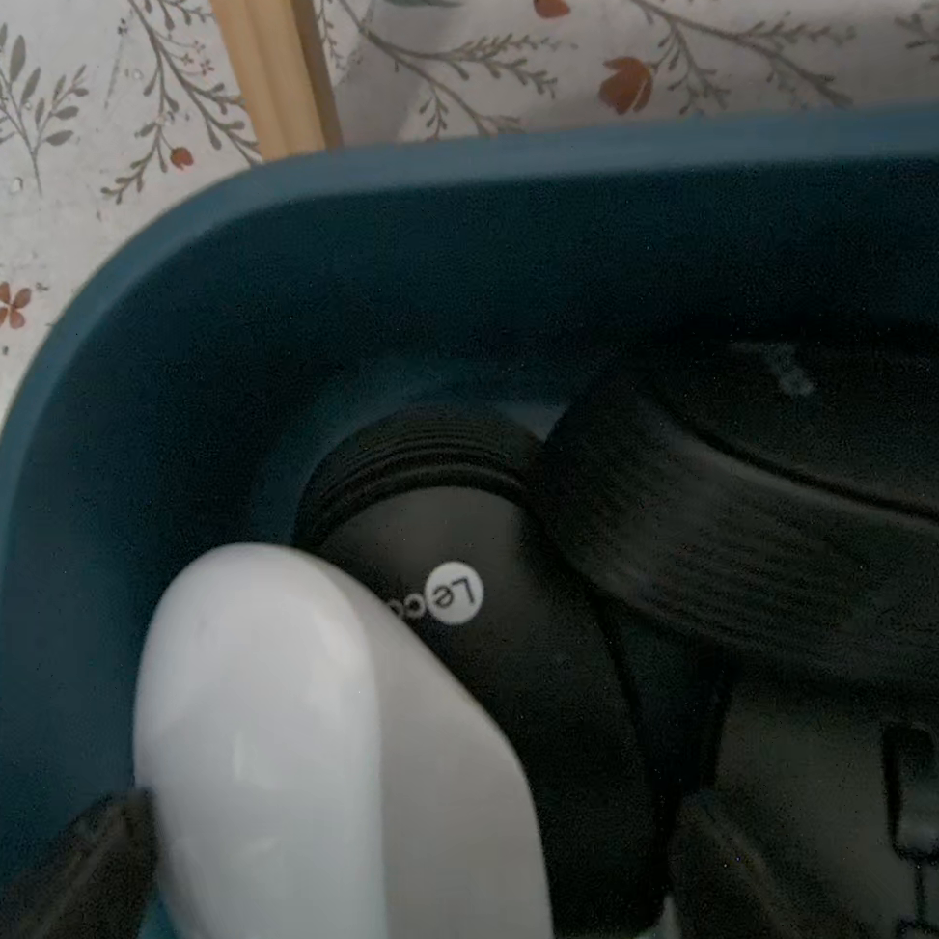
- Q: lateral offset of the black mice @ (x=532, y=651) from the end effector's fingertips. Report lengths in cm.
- right 2.0 centimeters
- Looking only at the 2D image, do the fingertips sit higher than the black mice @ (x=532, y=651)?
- no
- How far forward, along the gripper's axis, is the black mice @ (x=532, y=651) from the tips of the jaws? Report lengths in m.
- 0.018 meters
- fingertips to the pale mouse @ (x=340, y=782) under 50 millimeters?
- yes
